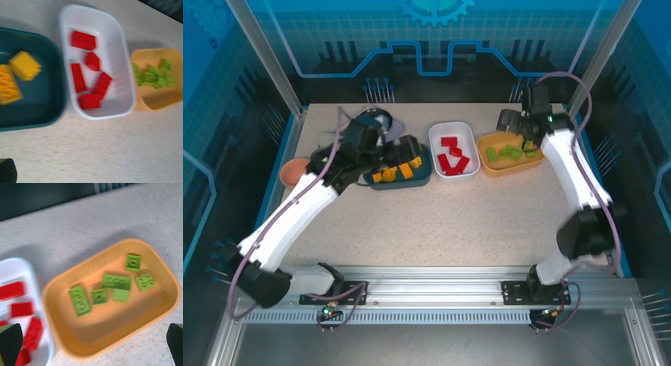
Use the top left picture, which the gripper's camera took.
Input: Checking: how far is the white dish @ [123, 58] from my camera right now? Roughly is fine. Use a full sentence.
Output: The z-distance from the camera to the white dish @ [123, 58] is 45 cm.
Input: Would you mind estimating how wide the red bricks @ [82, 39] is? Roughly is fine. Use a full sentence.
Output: Side to side, the width of the red bricks @ [82, 39] is about 4 cm.
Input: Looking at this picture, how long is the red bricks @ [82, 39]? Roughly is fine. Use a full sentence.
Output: Measured along its longest side, the red bricks @ [82, 39] is about 6 cm.
